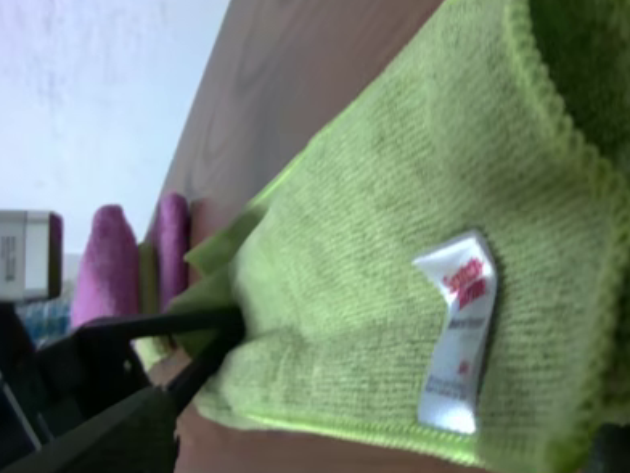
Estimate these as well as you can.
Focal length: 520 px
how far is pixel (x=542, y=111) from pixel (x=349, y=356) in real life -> 9.8 cm
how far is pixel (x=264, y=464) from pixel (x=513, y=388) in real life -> 20.7 cm
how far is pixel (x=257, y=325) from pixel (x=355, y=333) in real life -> 10.9 cm
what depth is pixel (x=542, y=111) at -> 7.6 cm
